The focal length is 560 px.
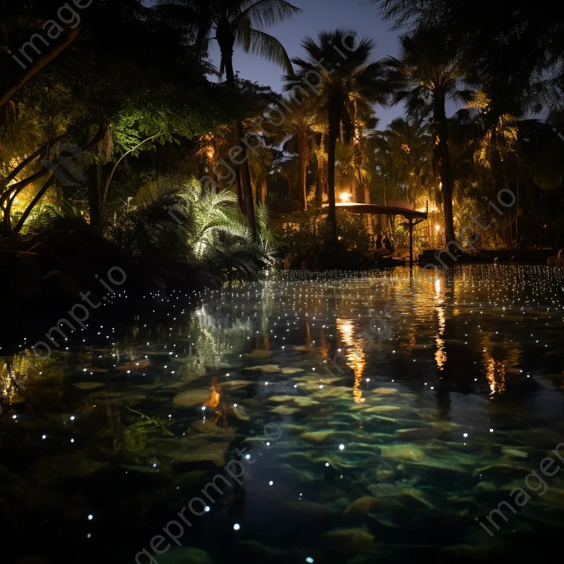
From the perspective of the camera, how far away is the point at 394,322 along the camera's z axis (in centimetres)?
951

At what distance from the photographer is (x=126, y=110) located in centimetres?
1623

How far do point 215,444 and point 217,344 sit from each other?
12.6 ft

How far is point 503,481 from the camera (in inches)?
127

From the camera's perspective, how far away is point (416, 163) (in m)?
43.1

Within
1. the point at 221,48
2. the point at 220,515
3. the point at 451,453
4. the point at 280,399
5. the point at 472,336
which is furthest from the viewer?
the point at 221,48

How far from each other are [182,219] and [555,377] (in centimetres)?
1434

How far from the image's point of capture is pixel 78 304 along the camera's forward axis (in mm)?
12141

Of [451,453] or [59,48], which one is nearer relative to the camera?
[451,453]

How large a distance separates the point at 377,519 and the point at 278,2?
22.9 metres

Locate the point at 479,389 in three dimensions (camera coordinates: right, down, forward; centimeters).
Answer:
(179, 98, 509)

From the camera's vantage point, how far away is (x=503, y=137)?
33469 millimetres

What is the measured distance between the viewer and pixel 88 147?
1756cm

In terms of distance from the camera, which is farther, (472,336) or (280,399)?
(472,336)

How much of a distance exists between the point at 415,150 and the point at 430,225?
703 centimetres

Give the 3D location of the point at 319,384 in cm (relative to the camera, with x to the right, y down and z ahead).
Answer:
(36, 98, 539)

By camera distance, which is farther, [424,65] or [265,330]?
[424,65]

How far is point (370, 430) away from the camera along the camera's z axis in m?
4.07

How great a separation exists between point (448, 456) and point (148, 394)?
2.75 m

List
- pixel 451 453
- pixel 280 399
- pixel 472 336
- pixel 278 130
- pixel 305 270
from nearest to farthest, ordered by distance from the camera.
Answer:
pixel 451 453, pixel 280 399, pixel 472 336, pixel 305 270, pixel 278 130

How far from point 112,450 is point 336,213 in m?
31.4

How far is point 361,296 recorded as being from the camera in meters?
14.1

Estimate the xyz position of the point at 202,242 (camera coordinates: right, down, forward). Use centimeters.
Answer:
(-281, -142, 1991)
